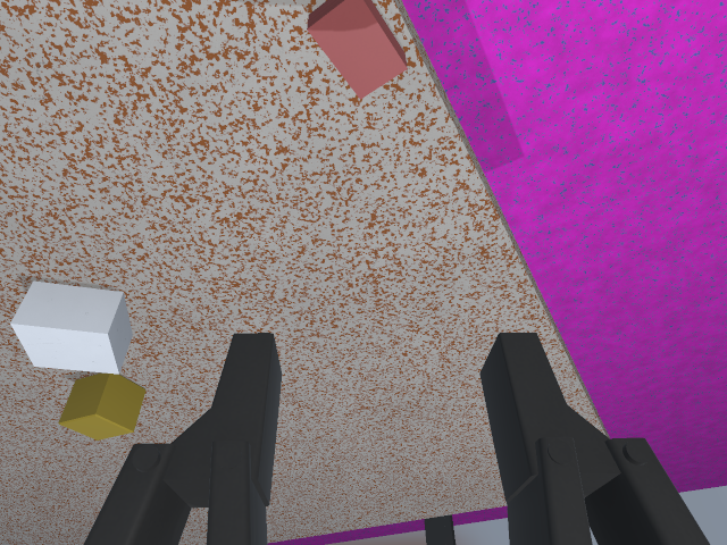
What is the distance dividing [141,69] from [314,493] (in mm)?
633

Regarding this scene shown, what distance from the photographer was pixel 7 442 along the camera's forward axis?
52.0 centimetres

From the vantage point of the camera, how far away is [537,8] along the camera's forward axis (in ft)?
3.133

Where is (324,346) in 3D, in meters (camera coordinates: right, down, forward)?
(-0.031, 0.059, 0.382)

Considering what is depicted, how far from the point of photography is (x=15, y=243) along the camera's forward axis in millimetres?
285

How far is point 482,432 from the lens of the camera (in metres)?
0.526

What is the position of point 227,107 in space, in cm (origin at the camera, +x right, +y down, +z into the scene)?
(-6.2, -7.6, 22.0)

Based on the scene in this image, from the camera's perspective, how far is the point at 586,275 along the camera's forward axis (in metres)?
1.608

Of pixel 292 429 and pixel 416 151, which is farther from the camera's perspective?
pixel 292 429

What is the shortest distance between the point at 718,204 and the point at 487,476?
1.214 m

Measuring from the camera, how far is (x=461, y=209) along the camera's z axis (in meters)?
0.272

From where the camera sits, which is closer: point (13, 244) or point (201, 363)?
point (13, 244)

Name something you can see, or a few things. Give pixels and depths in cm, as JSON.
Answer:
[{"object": "block", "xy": [357, 43], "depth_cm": 18.6}]

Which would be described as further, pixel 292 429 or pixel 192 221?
pixel 292 429

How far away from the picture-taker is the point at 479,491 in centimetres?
69.9

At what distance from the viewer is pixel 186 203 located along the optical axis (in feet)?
0.866

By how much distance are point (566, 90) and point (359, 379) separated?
96.0 cm

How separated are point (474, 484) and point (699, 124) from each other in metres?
1.058
